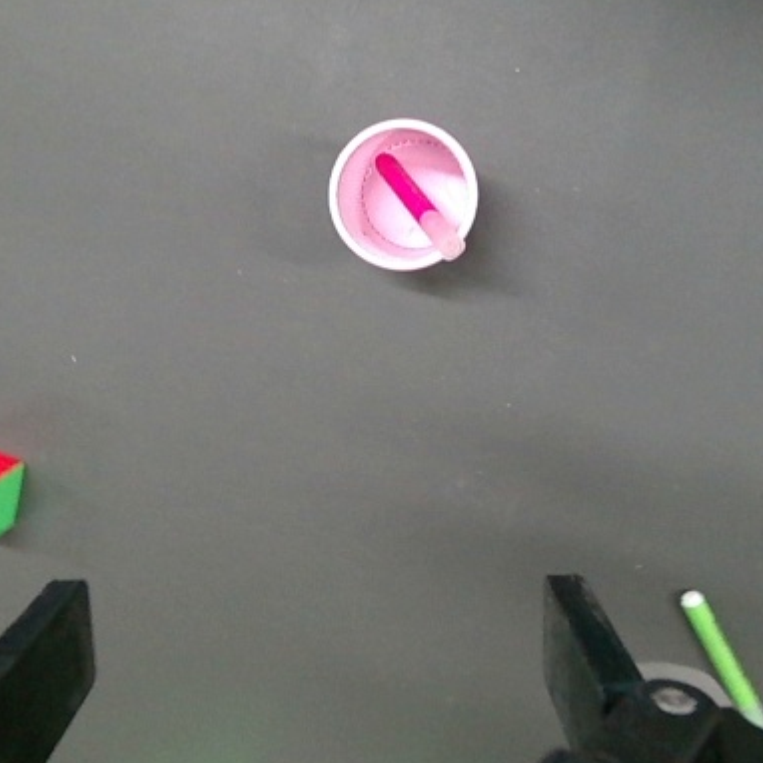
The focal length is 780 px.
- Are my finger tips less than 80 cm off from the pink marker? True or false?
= true
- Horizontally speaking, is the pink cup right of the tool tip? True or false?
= true
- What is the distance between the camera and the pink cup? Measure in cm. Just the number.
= 54.5
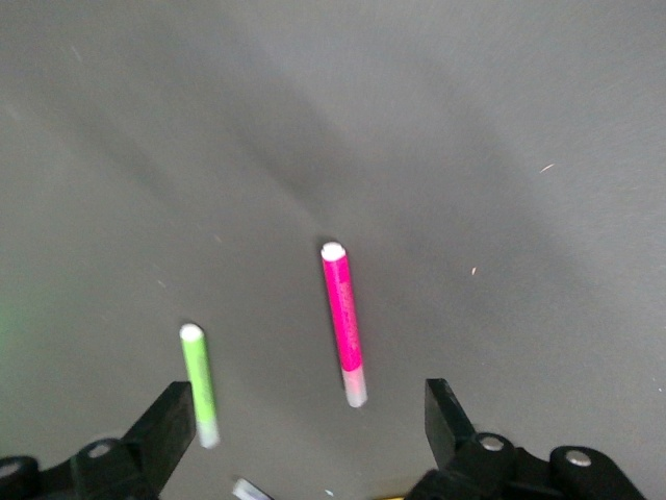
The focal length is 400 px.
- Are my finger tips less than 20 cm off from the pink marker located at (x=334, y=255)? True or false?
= true
